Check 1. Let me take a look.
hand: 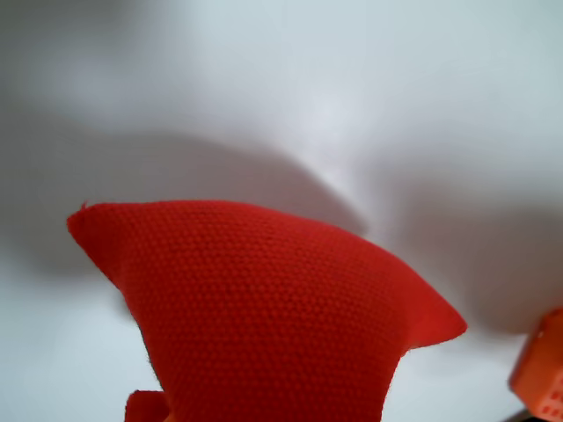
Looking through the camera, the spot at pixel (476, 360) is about 15.6 cm away.
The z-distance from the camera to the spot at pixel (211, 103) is 10.2 cm.
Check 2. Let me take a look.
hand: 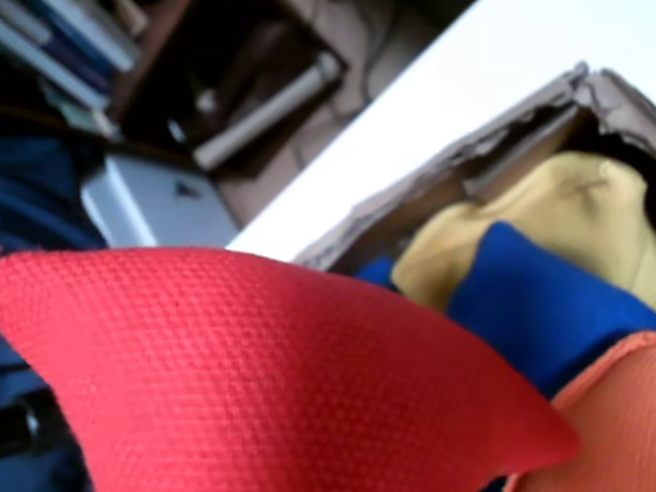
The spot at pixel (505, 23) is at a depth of 16.7 cm.
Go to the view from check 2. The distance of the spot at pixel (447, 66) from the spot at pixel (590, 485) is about 14.4 cm.
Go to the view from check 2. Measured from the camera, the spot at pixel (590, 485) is 7.4 cm away.
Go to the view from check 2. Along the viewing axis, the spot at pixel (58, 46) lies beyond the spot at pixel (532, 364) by 41.1 cm.
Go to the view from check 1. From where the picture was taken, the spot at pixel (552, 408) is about 12.3 cm away.
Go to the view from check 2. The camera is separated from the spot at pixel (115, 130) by 60.9 cm.
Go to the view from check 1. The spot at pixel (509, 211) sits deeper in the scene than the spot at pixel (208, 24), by 3.4 cm.
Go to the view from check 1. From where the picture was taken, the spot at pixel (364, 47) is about 9.8 cm away.
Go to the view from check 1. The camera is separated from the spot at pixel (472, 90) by 10.6 cm.
